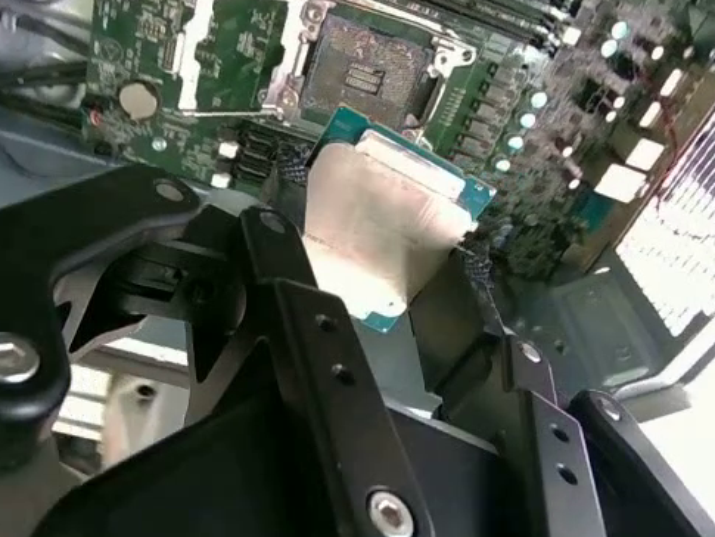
Estimate the camera's range to the cpu cover at pixel column 192, row 52.
(A) 22.2in (B) 10.1in
(B)
How far is it from the point at column 565, row 505 over to the cpu cover at pixel column 192, row 52?
(A) 9.5in (B) 2.3in (C) 4.7in
(A)
Need to know the nearer one: the point at column 500, row 525 or the point at column 586, row 87.
(A) the point at column 500, row 525 (B) the point at column 586, row 87
(A)
